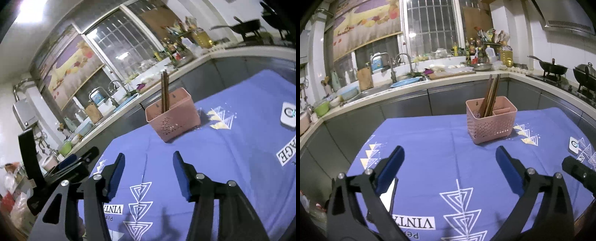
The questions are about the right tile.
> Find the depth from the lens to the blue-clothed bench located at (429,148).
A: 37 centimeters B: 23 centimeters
A: 37 centimeters
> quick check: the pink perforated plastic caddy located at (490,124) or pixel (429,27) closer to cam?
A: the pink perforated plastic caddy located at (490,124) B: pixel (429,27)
A: the pink perforated plastic caddy located at (490,124)
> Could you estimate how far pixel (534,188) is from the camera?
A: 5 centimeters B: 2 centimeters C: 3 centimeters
A: 5 centimeters
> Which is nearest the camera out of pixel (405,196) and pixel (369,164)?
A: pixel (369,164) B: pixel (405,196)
B: pixel (405,196)
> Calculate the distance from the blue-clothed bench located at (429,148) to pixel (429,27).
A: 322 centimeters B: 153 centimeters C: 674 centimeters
B: 153 centimeters
